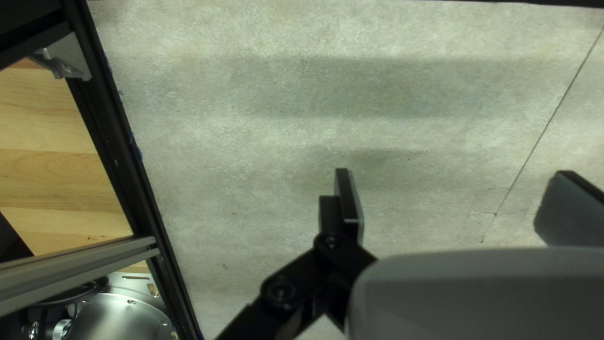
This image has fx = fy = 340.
Please tell me whether the point at (157, 138) or the point at (52, 186) is farther from the camera. Answer in a sentence.
Of the point at (157, 138) and the point at (52, 186), the more remote from the camera is the point at (52, 186).

How far is the point at (504, 169) from where the picture was taken? Roughly is fine. Answer in a sentence.
Along the camera's viewing axis, the point at (504, 169) is 275 mm out.

Does the point at (203, 311) appear deeper in the image than the point at (166, 121)? Answer yes or no.
Yes

